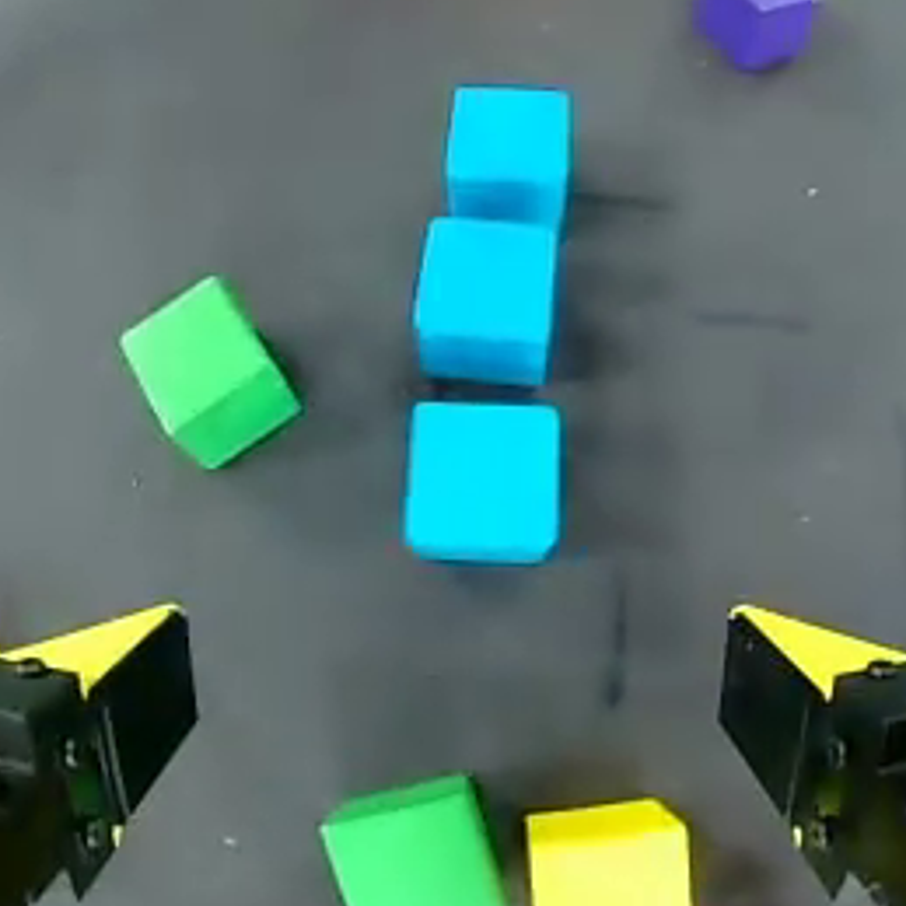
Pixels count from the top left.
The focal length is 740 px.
If the yellow cube at [613, 900] and the green cube at [201, 365] got mixed up and traded places, where would the yellow cube at [613, 900] sit relative to the green cube at [201, 365] afterward, left or right? -> left
Suppose a gust pushed the green cube at [201, 365] leftward in the camera's view. Would that bring it nearer to the yellow cube at [613, 900] side to side? -> no
